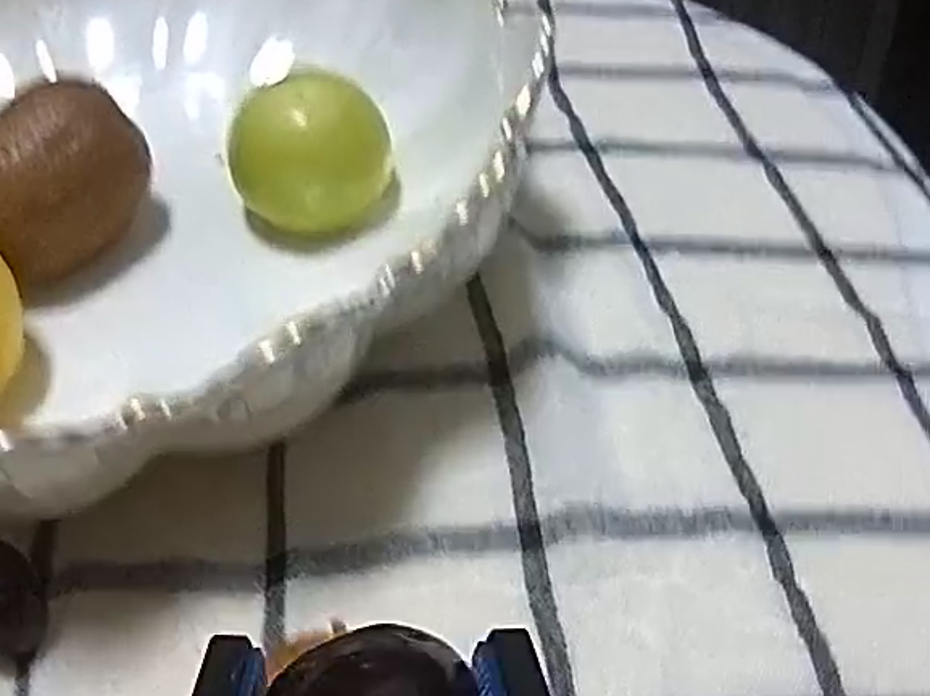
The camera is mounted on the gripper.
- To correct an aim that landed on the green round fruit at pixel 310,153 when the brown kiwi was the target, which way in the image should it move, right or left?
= left
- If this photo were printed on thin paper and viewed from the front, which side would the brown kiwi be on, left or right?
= left
